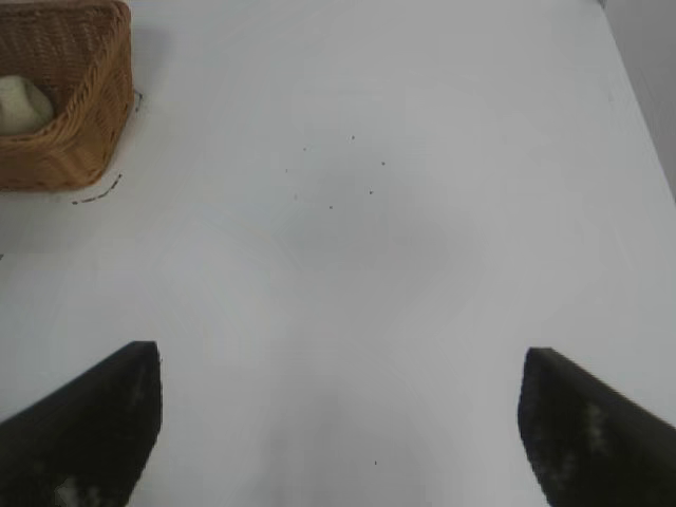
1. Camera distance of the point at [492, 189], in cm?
47.0
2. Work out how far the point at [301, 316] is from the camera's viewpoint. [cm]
39.7
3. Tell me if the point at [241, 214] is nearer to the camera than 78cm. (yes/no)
yes
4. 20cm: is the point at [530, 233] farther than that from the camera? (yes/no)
yes
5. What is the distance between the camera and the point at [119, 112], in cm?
50.5
